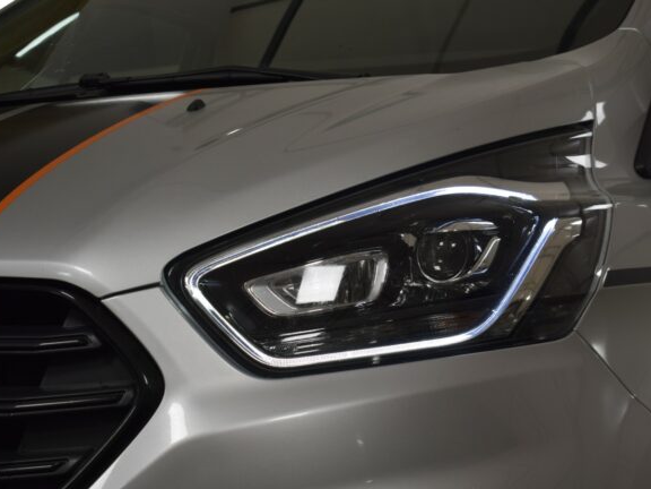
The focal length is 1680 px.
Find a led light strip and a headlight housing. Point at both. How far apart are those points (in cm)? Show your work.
Led light strip: at (512, 294), depth ~ 213.8 cm
Headlight housing: at (410, 263), depth ~ 214.9 cm
Difference in the image plane ~ 13.5 cm
Depth difference = 214.9 - 213.8 = 1.1 cm
Total distance = sqrt(difference in the image plane**2 + depth difference**2) = sqrt(13.5**2 + 1.1**2) = 13.5 cm
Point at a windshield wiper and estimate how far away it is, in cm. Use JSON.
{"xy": [136, 86], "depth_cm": 280.1}
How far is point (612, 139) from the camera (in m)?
2.383
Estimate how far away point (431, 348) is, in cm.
207.8
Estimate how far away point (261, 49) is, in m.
2.964
